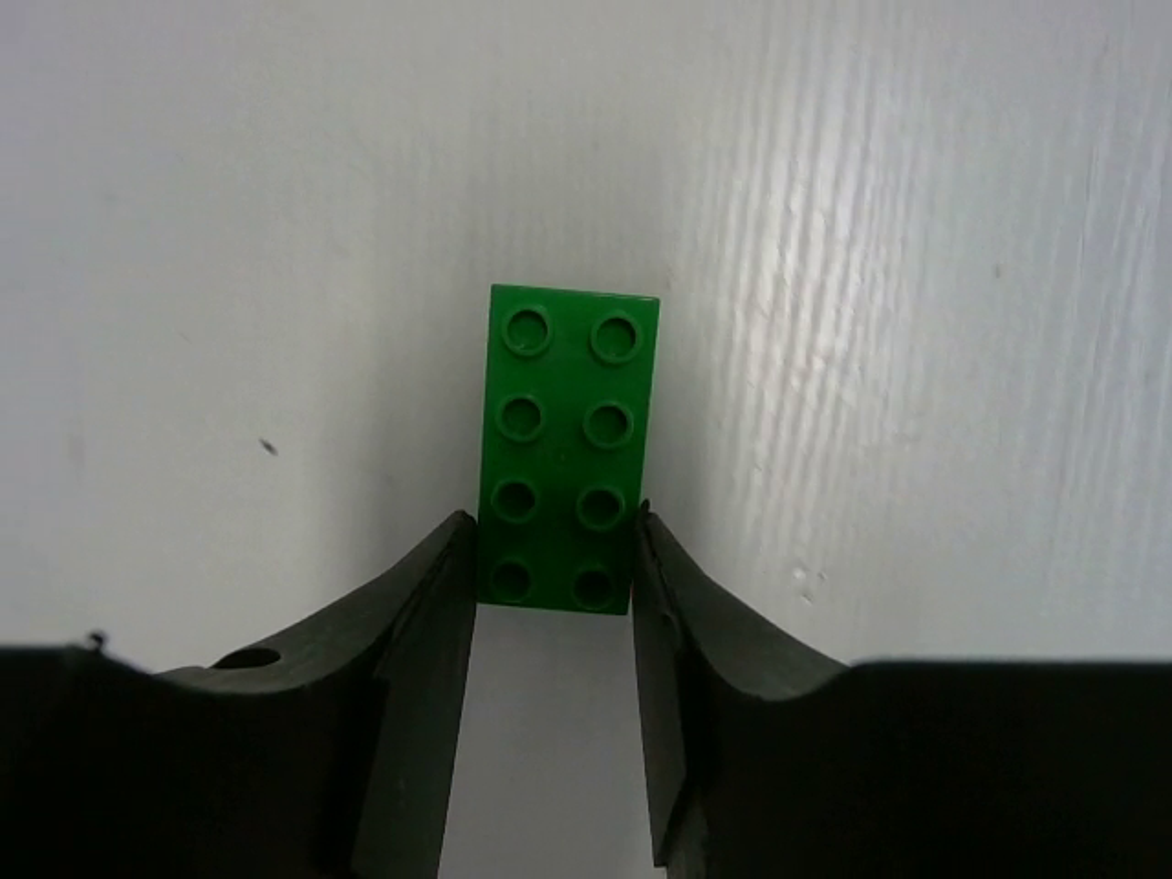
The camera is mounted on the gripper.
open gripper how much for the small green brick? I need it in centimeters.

The real-world width of the small green brick is close to 3.1 centimetres.

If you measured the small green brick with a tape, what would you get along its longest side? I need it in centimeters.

Based on the photo, the length of the small green brick is estimated at 6.2 centimetres.

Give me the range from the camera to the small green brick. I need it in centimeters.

Relative to the camera, the small green brick sits at a depth of 13.6 centimetres.

